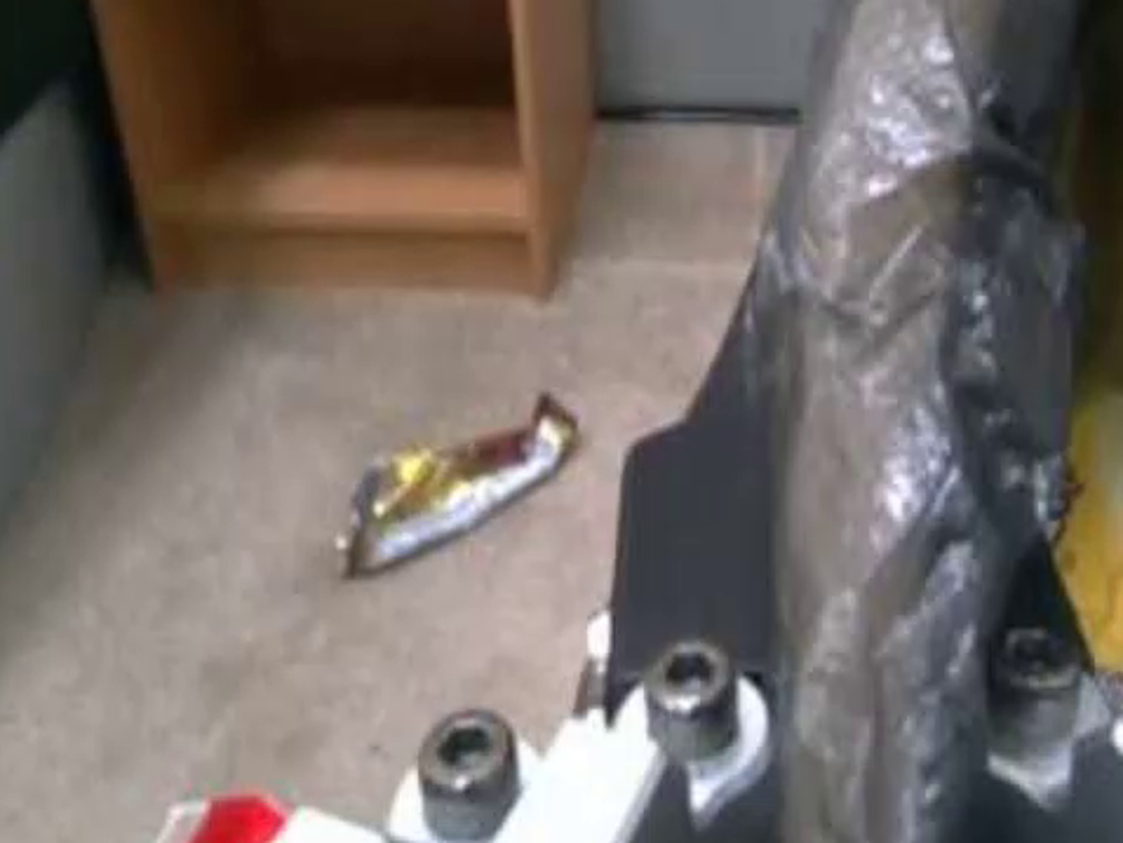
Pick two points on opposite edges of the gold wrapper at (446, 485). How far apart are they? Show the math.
Actual size ≈ 19.0 cm
Endpoints: (345, 532), (576, 426)
Size in pixels = √((576 − 345)² + (532 − 426)²) = 254 px
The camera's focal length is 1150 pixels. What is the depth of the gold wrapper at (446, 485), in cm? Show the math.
Distance from the camera = focal length × actual size / size in pixels = 1150 × 19.0 / 254 = 86.0 cm
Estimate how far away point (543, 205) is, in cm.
105.5
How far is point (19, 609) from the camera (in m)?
0.814
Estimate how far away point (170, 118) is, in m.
1.086
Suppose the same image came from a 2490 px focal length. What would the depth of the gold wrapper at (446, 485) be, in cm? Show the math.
Distance from the camera = focal length × actual size / size in pixels = 2490 × 19.0 / 254 = 186.3 cm
